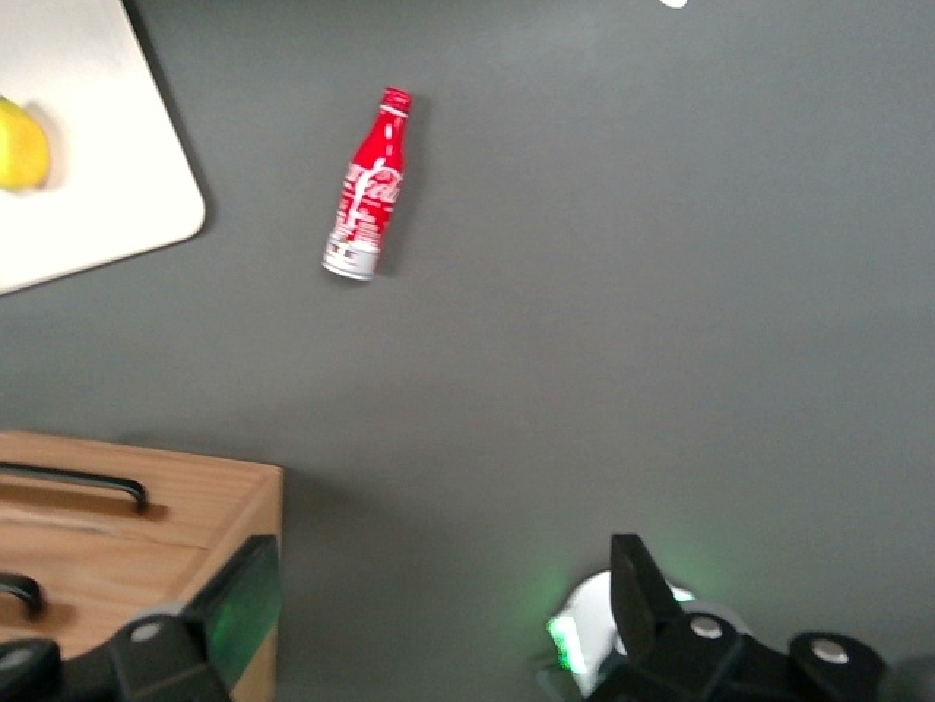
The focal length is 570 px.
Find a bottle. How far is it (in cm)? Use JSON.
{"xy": [374, 174], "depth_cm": 54.1}
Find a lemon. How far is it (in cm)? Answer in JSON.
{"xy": [24, 145], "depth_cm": 54.3}
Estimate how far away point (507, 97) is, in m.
0.57
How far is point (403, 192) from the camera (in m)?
0.59
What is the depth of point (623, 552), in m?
0.13
